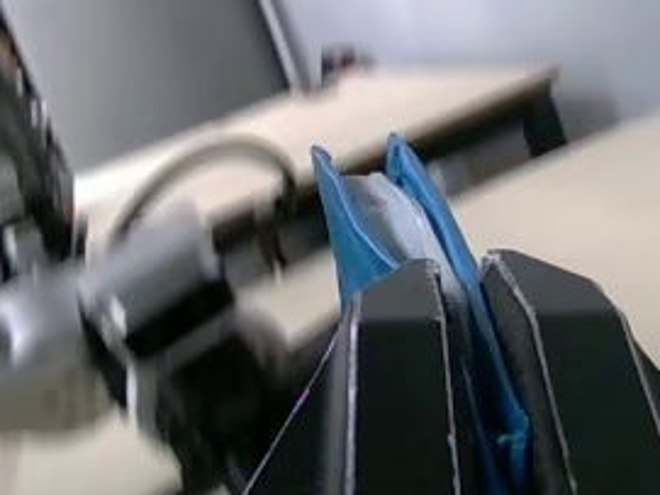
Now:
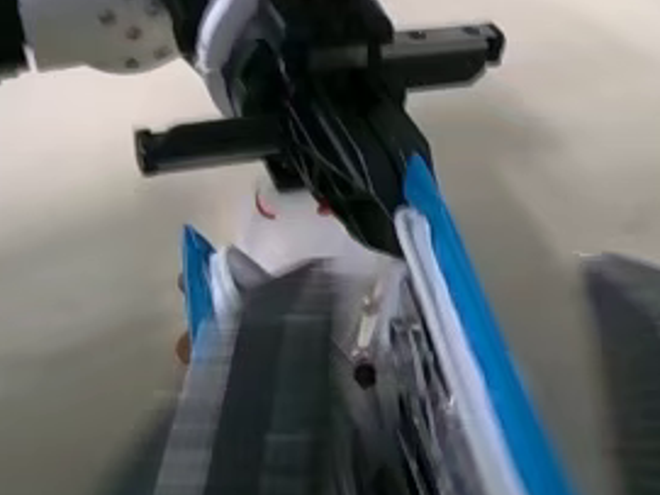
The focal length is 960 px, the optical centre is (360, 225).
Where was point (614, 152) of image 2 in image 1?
hidden
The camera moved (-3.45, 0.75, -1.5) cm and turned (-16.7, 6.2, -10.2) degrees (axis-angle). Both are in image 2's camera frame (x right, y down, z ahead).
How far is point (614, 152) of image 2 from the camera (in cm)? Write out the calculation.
In image 1: hidden, so can't triangulate
Depth by eye ~ 38.6 cm
